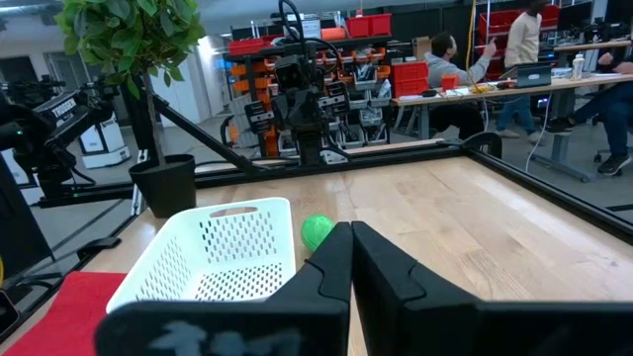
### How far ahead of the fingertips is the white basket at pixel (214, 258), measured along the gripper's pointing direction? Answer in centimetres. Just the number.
23.9

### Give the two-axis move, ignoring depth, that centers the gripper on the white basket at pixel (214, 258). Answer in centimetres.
left by 13.9 and down by 17.4

